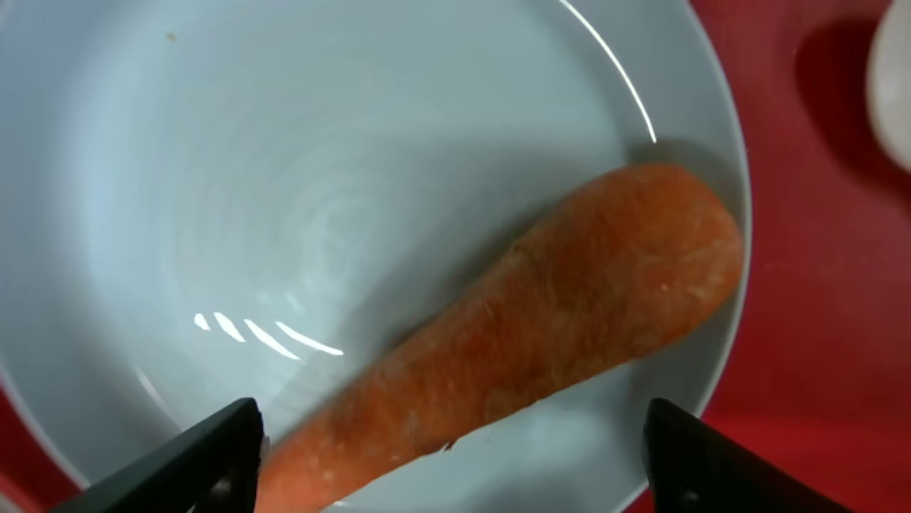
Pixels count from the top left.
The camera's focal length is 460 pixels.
Euclidean distance to the carrot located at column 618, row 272 from fingertips (m): 0.05
in-plane offset from the gripper's centerline to the plate located at column 282, row 158 (m): 0.04 left and 0.04 up
TCP to the plate located at column 282, row 158 along tool axis (m): 0.05
